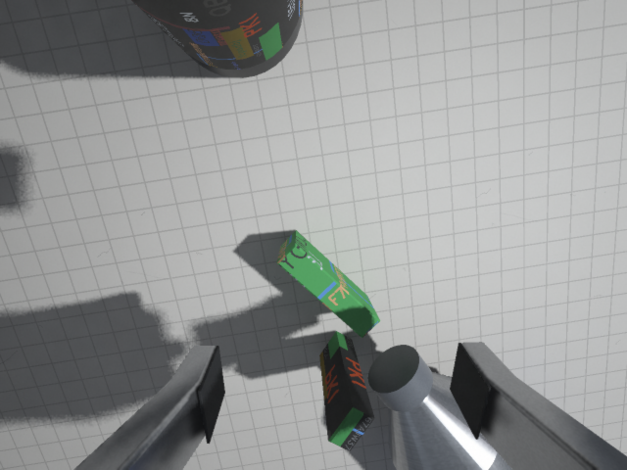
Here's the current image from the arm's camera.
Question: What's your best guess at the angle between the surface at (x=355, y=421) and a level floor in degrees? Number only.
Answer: 0

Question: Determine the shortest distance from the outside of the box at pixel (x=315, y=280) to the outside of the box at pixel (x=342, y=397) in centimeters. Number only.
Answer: 1.6

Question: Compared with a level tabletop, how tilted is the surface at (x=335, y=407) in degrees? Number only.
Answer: 90

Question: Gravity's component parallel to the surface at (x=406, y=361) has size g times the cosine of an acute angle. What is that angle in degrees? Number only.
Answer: 0

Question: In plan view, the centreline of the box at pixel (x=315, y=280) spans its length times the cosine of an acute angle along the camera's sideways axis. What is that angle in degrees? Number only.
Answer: 44

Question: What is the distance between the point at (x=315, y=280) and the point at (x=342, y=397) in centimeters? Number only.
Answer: 5.4

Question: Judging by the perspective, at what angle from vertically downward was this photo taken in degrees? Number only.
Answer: 13

